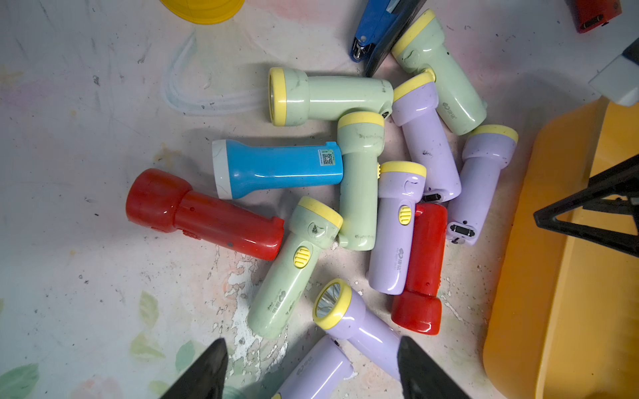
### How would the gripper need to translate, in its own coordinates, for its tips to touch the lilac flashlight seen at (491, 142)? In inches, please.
7.4 inches to the right / 1.7 inches up / 7.0 inches forward

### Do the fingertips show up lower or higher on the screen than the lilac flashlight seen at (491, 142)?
lower

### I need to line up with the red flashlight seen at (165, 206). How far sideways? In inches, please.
4.6 inches to the left

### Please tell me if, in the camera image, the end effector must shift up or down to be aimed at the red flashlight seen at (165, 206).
up

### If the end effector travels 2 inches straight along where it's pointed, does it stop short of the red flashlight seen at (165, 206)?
yes

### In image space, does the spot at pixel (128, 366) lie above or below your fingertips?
below

